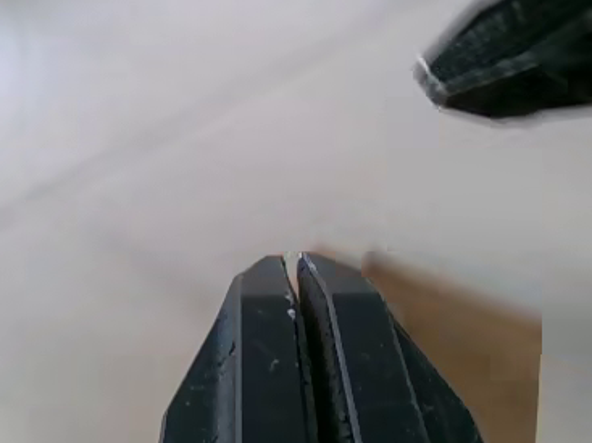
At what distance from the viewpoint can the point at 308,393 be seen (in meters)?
0.067

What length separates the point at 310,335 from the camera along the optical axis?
0.249 feet

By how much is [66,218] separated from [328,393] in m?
0.215

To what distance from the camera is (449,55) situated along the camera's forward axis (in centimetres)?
13.3

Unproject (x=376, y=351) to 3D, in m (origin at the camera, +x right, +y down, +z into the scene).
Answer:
(0.008, 0.014, 0.068)

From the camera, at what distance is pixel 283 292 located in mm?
77

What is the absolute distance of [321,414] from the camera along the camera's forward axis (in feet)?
0.218

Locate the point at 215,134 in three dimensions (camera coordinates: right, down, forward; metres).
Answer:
(-0.040, -0.044, 0.318)

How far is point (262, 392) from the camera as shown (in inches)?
2.52

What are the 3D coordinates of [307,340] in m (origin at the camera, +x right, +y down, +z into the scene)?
(0.001, 0.014, 0.075)

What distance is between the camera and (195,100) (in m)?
0.338

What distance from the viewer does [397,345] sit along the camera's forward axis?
2.75 inches

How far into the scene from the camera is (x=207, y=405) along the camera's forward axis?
0.214 feet
